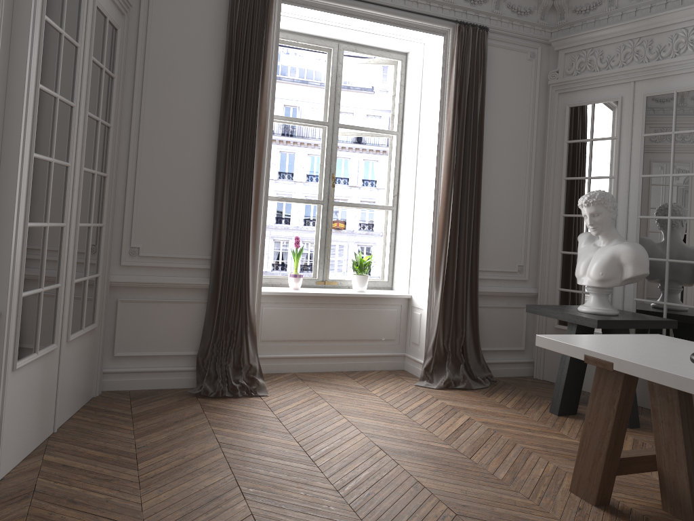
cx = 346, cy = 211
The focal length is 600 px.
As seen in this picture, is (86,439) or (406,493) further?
(86,439)

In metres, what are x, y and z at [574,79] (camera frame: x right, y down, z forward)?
(2.04, -1.19, 5.39)

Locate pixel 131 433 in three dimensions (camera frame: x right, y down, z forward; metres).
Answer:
(-1.24, 1.27, 3.43)

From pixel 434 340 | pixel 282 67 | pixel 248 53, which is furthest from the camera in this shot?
pixel 282 67

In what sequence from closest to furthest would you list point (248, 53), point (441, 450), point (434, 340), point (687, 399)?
point (687, 399)
point (441, 450)
point (248, 53)
point (434, 340)

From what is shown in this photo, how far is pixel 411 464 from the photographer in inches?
128

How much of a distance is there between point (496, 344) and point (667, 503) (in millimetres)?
2615

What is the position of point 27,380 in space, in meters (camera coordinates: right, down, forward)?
(-1.58, 0.83, 2.97)

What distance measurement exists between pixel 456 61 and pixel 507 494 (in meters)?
3.54

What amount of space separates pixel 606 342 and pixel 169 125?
3.25 m

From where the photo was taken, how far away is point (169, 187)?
174 inches

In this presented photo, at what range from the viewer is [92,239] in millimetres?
3836

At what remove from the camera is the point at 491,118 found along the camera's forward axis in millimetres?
5471

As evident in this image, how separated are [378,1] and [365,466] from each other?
11.9 ft

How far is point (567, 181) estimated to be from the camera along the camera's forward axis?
5.41 m

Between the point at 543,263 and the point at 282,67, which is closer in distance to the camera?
the point at 543,263

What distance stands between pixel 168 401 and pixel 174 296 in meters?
0.76

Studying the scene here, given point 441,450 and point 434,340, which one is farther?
point 434,340

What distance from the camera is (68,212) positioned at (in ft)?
10.9

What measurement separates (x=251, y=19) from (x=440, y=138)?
1.88 meters

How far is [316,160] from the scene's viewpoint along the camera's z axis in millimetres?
8567

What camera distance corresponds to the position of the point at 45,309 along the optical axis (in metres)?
3.15

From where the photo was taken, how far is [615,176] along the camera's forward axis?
16.6ft
